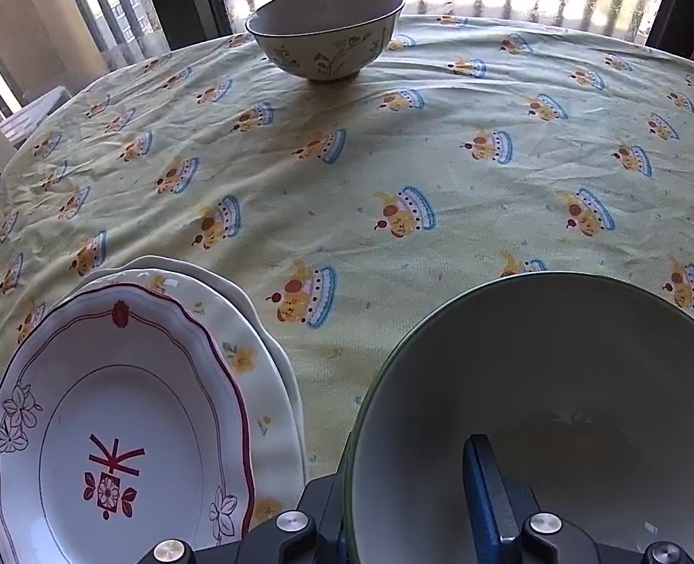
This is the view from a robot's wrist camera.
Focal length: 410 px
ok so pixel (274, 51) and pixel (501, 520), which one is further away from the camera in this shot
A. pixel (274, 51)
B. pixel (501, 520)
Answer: A
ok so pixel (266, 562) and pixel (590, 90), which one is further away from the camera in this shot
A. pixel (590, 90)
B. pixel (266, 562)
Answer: A
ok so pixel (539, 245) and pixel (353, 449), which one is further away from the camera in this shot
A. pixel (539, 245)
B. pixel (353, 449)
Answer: A
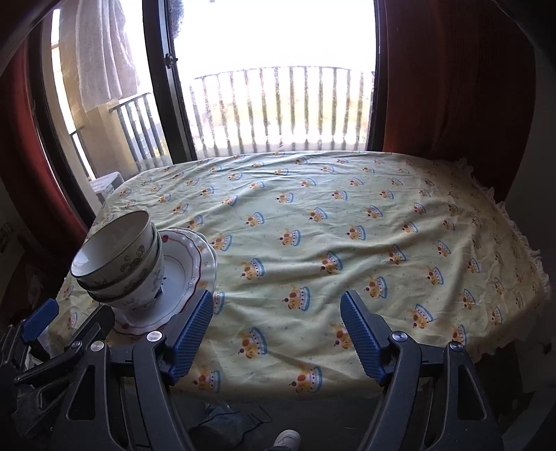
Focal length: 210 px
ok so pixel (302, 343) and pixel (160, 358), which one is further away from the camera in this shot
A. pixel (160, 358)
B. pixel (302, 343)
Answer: B
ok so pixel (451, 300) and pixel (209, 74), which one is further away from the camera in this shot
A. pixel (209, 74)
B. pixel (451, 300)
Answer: A
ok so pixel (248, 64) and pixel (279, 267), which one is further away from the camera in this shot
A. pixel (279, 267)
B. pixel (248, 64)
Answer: B
